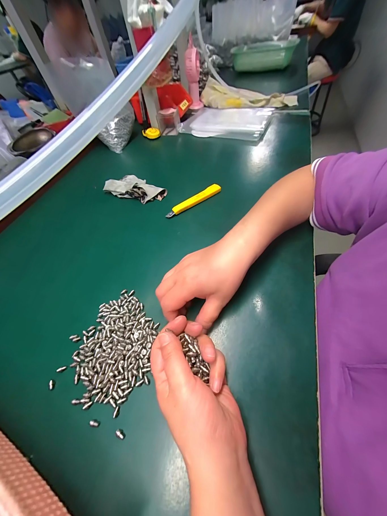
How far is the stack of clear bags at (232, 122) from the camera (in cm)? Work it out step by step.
Endpoints: (180, 124), (268, 124)
Physical span ≈ 27.0 cm
Apparent span = 268 - 180 = 88 px
Focal length ≈ 190 px
Distance = focal length * physical span / apparent span = 190 * 27.0 / 88 = 58.3 cm
